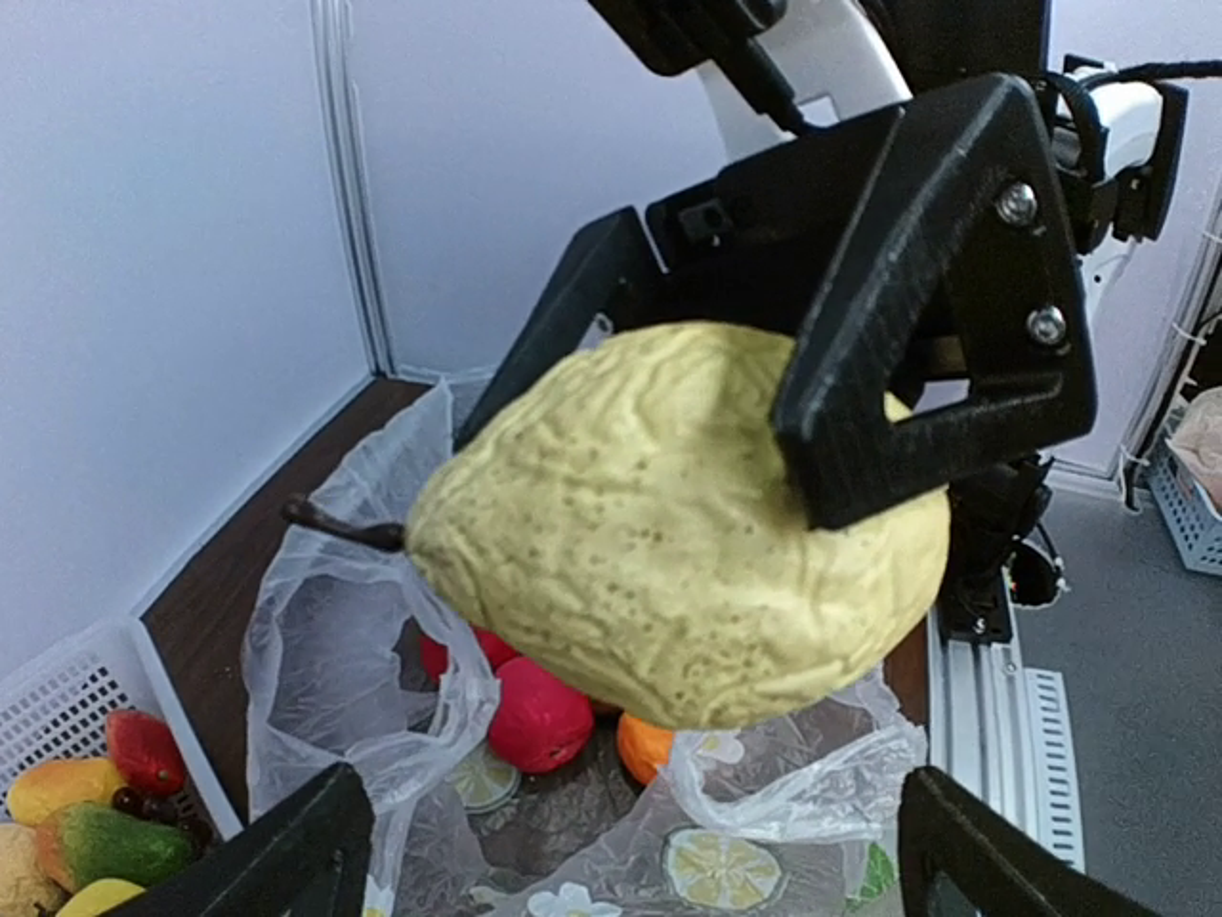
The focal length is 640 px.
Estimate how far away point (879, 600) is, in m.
0.078
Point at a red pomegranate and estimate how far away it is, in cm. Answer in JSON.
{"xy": [541, 726], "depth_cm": 37.6}
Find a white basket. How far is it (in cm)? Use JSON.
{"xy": [104, 669], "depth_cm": 36.0}
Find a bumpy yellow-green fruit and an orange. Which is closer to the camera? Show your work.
Bumpy yellow-green fruit: pixel (617, 526), depth ≈ 7.6 cm
Orange: pixel (642, 744), depth ≈ 37.3 cm
Compare the depths: 7.6 < 37.3
Closer to the camera: bumpy yellow-green fruit
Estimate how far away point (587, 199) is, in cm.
67.0
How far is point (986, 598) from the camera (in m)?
0.504
